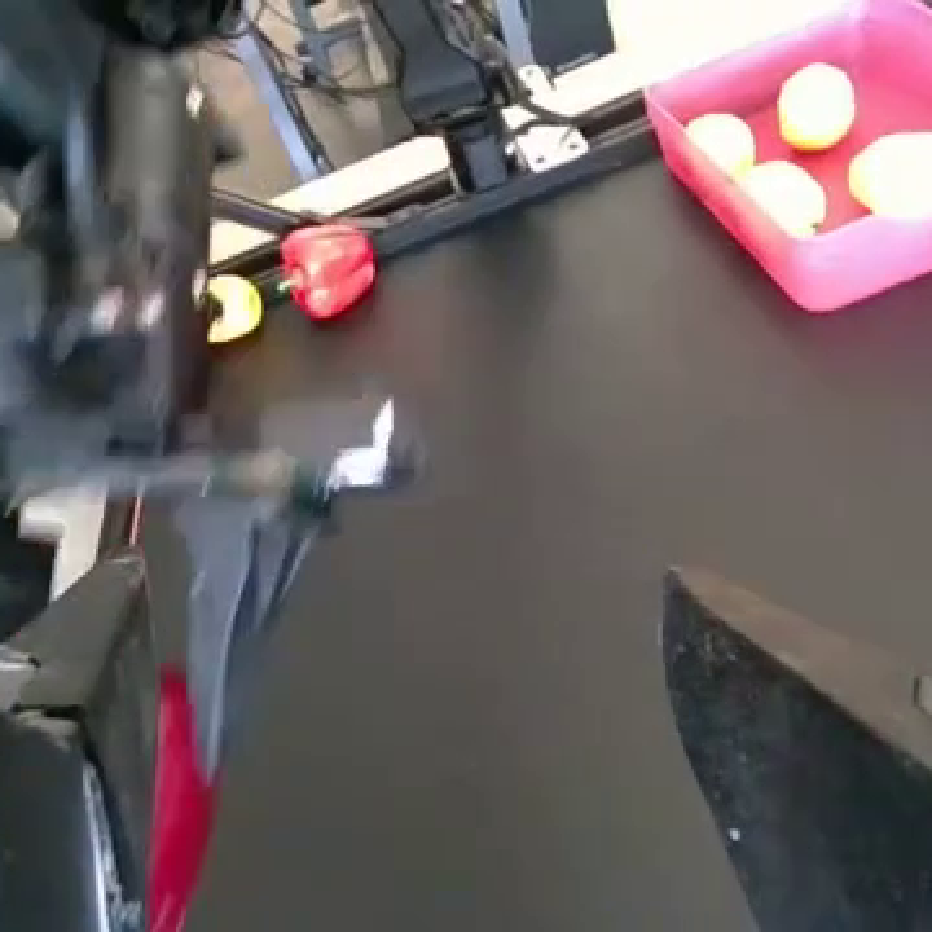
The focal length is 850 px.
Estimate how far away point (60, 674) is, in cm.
7.1
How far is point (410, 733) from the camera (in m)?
0.46
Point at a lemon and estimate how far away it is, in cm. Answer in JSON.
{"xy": [816, 91], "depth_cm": 61.8}
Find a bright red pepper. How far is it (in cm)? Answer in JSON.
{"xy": [327, 255], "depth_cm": 71.1}
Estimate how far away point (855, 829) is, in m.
0.07
